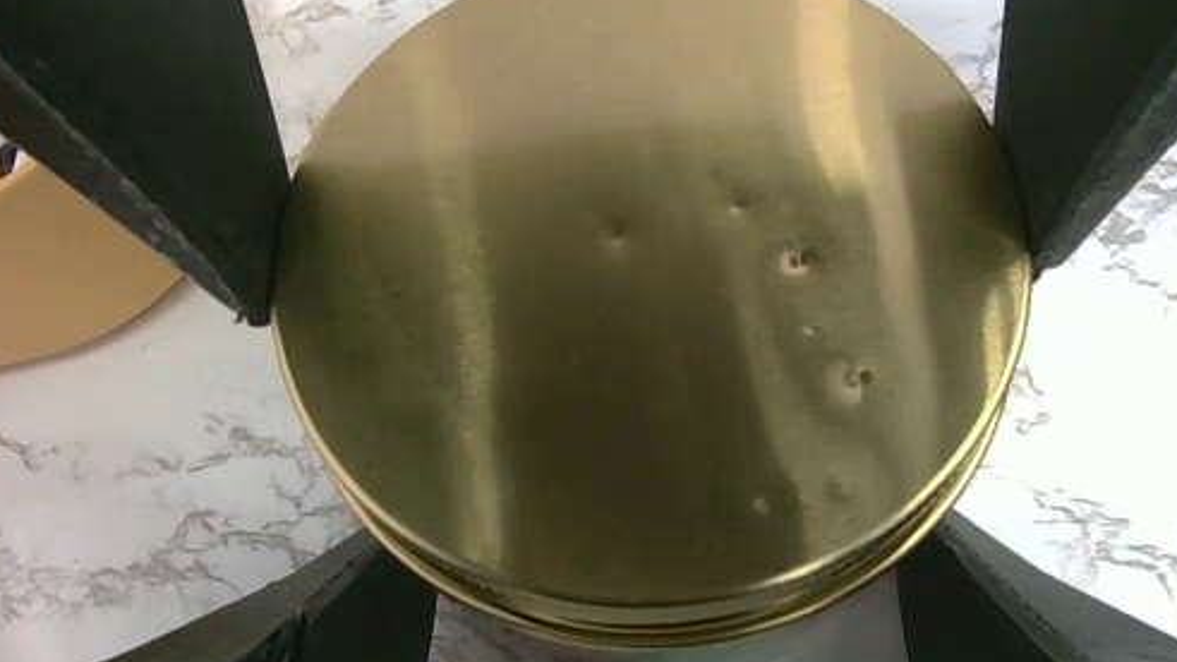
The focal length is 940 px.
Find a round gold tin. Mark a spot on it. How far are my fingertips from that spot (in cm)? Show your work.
Where the fingertips would meet: pixel (672, 524), depth ≈ 14.9 cm
Round gold tin: pixel (655, 284), depth ≈ 9.7 cm
Forward = object depth − fingertip depth = 9.7 − 14.9 = -5.2 cm
Right of the fingertips ≈ -0.1 cm
Down from the fingertips ≈ -3.1 cm
Distance = √(forward² + right² + down²) = √((-5.2)² + (-0.1)² + (-3.1)²) = 6.1 cm
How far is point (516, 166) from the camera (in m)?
0.103
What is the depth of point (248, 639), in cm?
9.0
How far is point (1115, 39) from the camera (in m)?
0.076
